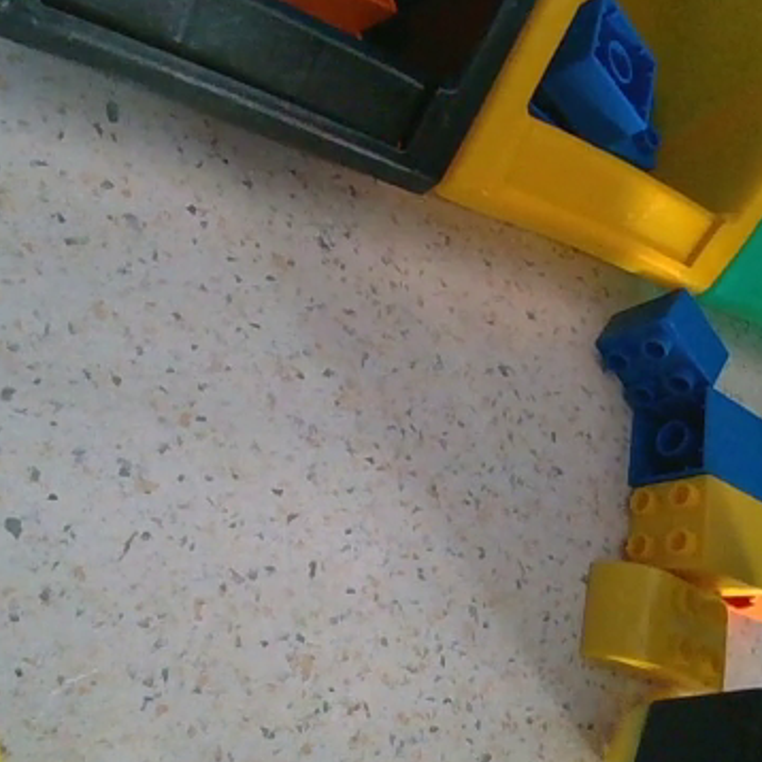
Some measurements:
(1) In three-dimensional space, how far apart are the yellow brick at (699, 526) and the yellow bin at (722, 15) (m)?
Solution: Straight line: 0.181 m.
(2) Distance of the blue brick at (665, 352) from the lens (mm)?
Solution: Its depth is about 281 mm.
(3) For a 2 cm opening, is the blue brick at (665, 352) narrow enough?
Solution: no
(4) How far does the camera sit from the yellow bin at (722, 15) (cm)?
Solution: 29.1 cm from the camera.
